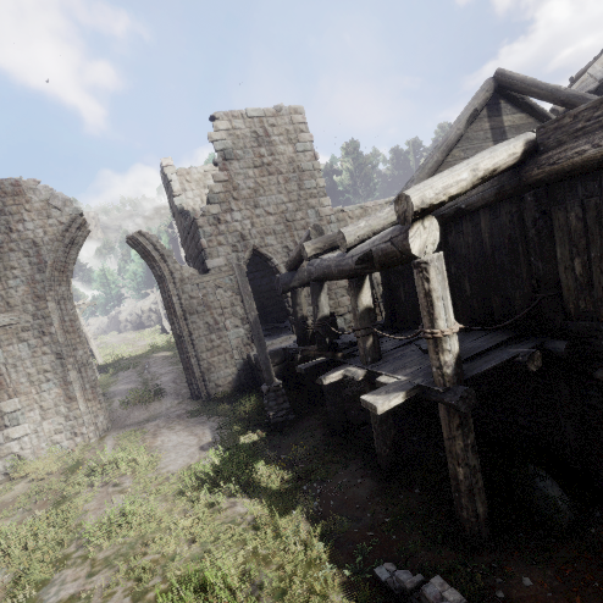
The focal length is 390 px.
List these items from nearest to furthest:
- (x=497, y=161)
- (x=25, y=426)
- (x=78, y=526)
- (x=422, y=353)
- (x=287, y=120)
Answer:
(x=497, y=161)
(x=422, y=353)
(x=78, y=526)
(x=25, y=426)
(x=287, y=120)

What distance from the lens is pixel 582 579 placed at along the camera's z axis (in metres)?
4.49

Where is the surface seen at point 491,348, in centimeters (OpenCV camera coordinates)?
(306, 76, 614)

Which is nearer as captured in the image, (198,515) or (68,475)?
(198,515)

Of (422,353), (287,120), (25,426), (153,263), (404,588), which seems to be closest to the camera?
(404,588)

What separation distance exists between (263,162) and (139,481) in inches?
503

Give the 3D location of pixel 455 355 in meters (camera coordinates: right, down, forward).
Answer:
(2.11, 0.74, 5.22)

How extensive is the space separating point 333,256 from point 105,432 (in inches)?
440

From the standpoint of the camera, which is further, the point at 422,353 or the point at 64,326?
the point at 64,326

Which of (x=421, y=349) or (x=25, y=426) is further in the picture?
(x=25, y=426)

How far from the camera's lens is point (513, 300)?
6562 millimetres

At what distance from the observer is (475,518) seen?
17.5ft

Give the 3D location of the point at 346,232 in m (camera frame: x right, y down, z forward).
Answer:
(0.83, -1.26, 7.19)

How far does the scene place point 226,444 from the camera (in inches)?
419

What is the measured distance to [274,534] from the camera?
6589mm

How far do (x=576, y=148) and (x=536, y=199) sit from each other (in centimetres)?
83

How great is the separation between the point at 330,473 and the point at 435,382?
3895 mm

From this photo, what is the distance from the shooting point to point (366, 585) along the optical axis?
5.24 meters

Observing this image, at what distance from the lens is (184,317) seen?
15.0m

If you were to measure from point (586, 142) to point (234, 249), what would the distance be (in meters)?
12.8

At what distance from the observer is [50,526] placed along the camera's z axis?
8782 millimetres

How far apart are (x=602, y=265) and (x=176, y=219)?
747 inches

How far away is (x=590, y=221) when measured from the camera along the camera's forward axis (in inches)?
202
